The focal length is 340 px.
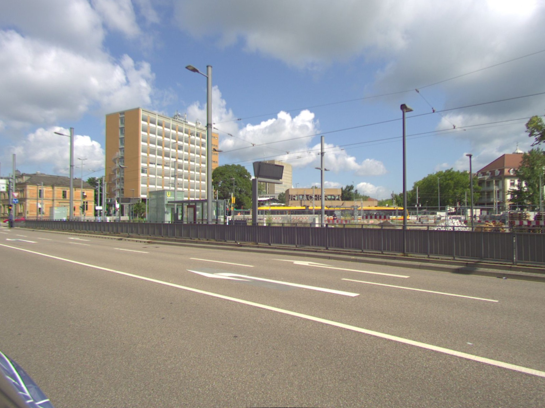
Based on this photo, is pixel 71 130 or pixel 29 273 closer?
pixel 29 273

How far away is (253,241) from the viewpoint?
579 inches

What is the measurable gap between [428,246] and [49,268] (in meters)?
10.4

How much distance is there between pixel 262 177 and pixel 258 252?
3.47 meters

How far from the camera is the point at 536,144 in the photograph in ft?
171

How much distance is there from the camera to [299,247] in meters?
13.2

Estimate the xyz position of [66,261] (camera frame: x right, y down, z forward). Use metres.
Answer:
(-6.01, 1.65, 10.17)

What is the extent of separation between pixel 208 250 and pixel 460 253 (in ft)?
32.5

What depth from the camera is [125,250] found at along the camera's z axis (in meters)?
14.3

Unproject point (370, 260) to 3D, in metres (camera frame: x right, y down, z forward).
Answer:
(3.03, 1.71, 10.38)

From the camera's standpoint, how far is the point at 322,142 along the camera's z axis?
2513 centimetres

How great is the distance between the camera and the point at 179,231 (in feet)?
61.0

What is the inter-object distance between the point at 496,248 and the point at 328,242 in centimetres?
518

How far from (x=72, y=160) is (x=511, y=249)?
3325 centimetres

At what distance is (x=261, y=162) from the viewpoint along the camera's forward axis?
49.4 feet

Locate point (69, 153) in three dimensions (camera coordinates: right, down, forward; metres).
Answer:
(-17.97, -4.39, 30.88)

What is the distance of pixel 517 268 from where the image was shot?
8224 mm

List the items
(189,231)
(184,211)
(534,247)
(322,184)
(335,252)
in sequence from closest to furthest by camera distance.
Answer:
(534,247)
(335,252)
(189,231)
(322,184)
(184,211)

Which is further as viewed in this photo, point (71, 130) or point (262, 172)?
point (71, 130)

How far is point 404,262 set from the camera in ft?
31.8

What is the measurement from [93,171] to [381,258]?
29979 mm

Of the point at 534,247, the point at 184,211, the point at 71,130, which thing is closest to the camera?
the point at 534,247

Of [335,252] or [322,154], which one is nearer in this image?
[335,252]
